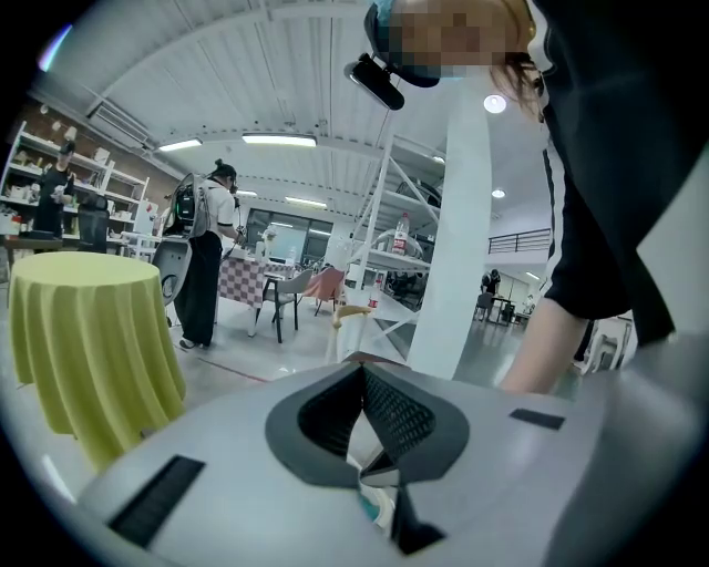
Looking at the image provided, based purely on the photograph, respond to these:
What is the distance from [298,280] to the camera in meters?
1.662

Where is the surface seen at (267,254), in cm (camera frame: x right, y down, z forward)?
(-93.1, -27.5, 160.8)

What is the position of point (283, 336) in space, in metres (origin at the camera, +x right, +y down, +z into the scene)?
(-0.839, 0.631, 1.754)

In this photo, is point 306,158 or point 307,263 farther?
point 307,263

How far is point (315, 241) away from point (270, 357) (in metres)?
4.182

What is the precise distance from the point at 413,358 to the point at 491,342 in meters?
2.619

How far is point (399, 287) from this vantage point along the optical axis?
4.241m

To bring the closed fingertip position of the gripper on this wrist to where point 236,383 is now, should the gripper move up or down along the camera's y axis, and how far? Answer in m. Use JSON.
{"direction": "down", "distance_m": 0.636}

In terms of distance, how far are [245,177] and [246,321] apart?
4.395 metres

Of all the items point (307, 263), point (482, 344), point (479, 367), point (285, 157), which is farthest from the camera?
point (307, 263)

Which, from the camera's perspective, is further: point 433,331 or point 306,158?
point 306,158

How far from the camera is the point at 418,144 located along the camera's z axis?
1.037 metres

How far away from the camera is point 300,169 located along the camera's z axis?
11.011ft

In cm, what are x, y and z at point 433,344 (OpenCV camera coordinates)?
(48.6, 41.0, 97.1)

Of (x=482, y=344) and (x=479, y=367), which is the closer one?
(x=479, y=367)

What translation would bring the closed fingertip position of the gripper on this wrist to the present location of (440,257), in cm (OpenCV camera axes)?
(52.6, -20.2, 89.5)

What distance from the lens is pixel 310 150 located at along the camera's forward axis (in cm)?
261.1

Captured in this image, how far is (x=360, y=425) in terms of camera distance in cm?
81.3

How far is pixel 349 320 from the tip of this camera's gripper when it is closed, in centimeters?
111.6

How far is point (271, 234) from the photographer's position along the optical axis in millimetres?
1578

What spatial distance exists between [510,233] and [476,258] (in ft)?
24.934

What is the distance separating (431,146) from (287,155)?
2725 mm

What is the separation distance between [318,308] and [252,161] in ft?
12.171

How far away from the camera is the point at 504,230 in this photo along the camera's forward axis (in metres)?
5.762

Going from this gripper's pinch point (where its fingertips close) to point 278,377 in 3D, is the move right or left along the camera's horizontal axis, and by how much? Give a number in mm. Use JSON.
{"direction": "left", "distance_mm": 594}

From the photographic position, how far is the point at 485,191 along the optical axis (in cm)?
84.8

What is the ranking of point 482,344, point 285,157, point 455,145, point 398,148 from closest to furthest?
1. point 455,145
2. point 398,148
3. point 482,344
4. point 285,157
